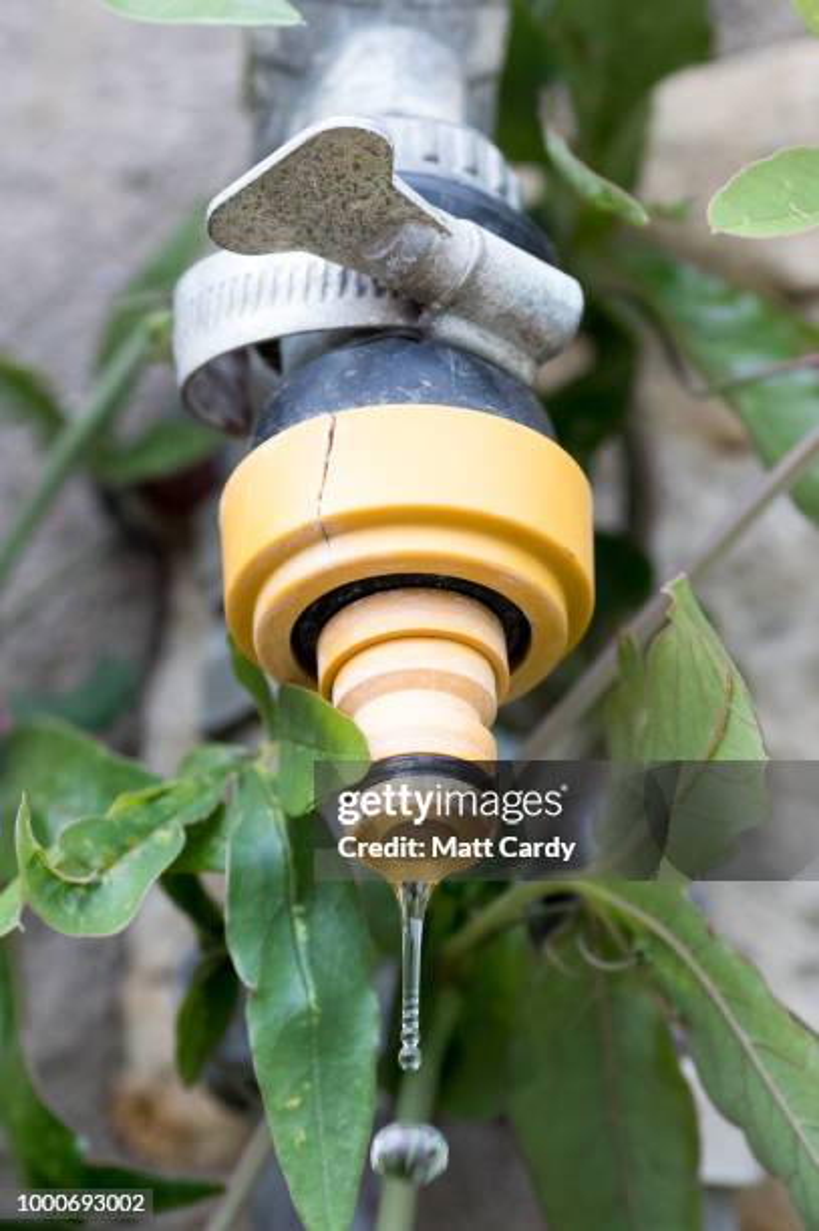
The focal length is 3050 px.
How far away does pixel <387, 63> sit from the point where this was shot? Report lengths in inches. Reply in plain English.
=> As far as I can tell, pixel <387, 63> is 15.0 inches from the camera.
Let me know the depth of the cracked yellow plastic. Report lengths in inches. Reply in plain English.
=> The distance from the camera to the cracked yellow plastic is 12.2 inches.
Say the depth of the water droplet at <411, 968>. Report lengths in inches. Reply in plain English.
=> Along the camera's viewing axis, the water droplet at <411, 968> is 12.8 inches out.
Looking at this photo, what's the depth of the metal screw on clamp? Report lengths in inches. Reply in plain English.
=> The photo places the metal screw on clamp at a depth of 12.7 inches.
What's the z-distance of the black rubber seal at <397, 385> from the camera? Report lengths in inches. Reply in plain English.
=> The camera's distance to the black rubber seal at <397, 385> comes out to 12.8 inches.
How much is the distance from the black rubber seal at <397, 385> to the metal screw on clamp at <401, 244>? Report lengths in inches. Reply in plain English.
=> Going straight from the black rubber seal at <397, 385> to the metal screw on clamp at <401, 244> covers 0.6 inches.
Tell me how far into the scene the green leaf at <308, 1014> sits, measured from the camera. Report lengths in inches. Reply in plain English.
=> The green leaf at <308, 1014> appears at a camera distance of 13.0 inches.
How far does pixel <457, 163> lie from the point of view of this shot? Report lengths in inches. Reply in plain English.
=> The range from the camera to pixel <457, 163> is 14.0 inches.
